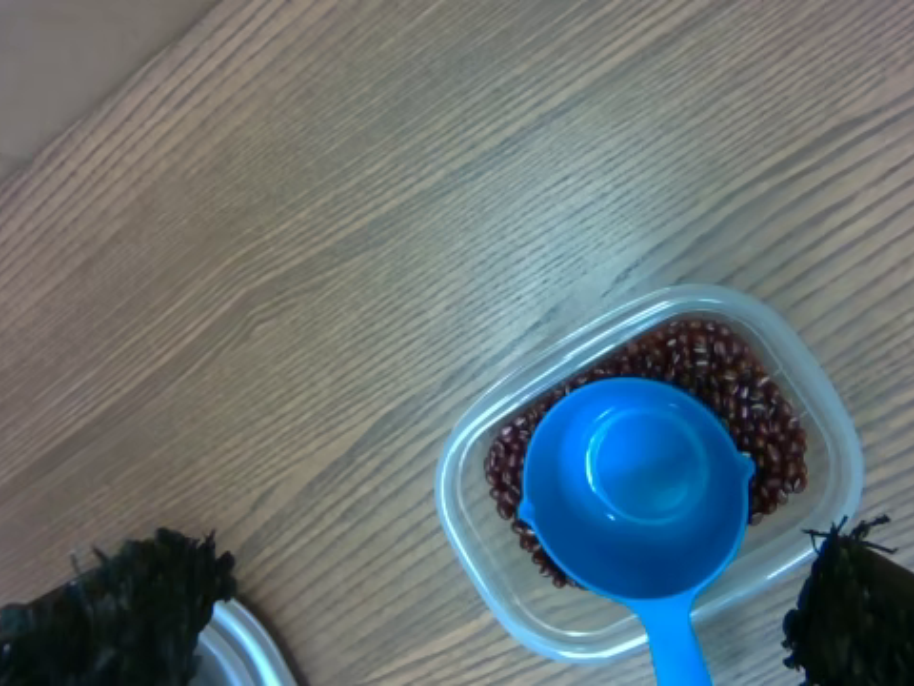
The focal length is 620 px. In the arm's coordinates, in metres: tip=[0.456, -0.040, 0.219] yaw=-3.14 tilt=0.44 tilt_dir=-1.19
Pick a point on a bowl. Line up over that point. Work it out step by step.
Bowl: pixel (572, 625)
Spot straight below the gripper: (583, 415)
Gap right in the image ≈ -0.004 m
Gap up in the image ≈ -0.089 m
Image right, in the arm's axes = (cos(yaw), sin(yaw)) = (cos(-3.14), sin(-3.14)) = (-1.000, -0.002)
Image up, in the arm's axes = (-sin(yaw), cos(yaw)) = (0.002, -1.000)
Move = gap right × image right + gap up × image up = -0.004 × (-1.000, -0.002) + (-0.089) × (0.002, -1.000) = (0.004, 0.089) m
Goal = tip + move = (0.456, -0.040) + (0.004, 0.089) = (0.460, 0.049) m
Distance to move = √(0.004² + 0.089²) = 0.089 m
Already lined up (within 0.02 m)? 0.089 ≥ 0.02, so no
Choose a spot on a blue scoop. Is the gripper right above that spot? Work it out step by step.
Blue scoop: pixel (636, 465)
Spot straight below the gripper: (583, 415)
Gap right in the image ≈ 0.022 m
Gap up in the image ≈ -0.024 m
Image right, in the arm's axes = (cos(yaw), sin(yaw)) = (cos(-3.14), sin(-3.14)) = (-1.000, -0.002)
Image up, in the arm's axes = (-sin(yaw), cos(yaw)) = (0.002, -1.000)
Move = gap right × image right + gap up × image up = 0.022 × (-1.000, -0.002) + (-0.024) × (0.002, -1.000) = (-0.022, 0.024) m
Goal = tip + move = (0.456, -0.040) + (-0.022, 0.024) = (0.434, -0.016) m
Distance to move = √((-0.022)² + 0.024²) = 0.033 m
Lined up (within 0.02 m)? 0.033 ≥ 0.02, so no
